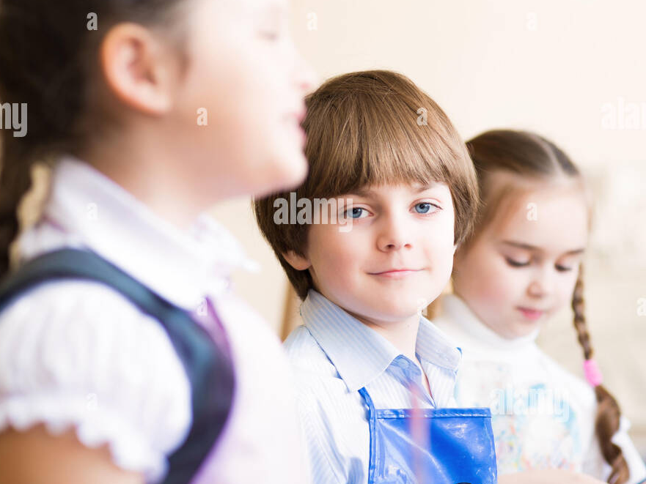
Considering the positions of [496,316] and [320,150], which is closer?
[320,150]

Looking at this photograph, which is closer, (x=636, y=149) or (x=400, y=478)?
(x=400, y=478)

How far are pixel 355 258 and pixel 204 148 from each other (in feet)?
0.97

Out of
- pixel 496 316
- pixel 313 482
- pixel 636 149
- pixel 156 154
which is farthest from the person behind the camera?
pixel 636 149

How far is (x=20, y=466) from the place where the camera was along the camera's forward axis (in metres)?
0.52

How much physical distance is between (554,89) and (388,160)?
1.18m

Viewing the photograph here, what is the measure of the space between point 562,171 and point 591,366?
0.29 meters

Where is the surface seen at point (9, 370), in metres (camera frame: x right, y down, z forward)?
(-0.19, 0.08, 0.53)

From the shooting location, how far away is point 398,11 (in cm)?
138

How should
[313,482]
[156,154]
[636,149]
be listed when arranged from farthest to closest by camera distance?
[636,149]
[313,482]
[156,154]

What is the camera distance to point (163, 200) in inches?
24.5

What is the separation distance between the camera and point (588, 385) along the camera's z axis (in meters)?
1.26

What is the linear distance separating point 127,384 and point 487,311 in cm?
69

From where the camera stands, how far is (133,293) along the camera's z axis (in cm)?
57

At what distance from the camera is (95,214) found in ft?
1.93

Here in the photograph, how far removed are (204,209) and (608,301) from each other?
1.95m

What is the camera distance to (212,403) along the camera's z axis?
1.90 ft

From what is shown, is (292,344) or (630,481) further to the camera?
(630,481)

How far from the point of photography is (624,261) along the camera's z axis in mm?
2410

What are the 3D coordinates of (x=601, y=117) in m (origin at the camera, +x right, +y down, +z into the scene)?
(0.66, -0.30, 2.11)

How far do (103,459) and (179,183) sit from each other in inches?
7.9

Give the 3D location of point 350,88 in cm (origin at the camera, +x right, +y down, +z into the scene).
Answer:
(3, -16, 94)

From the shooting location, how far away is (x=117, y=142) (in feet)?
2.01
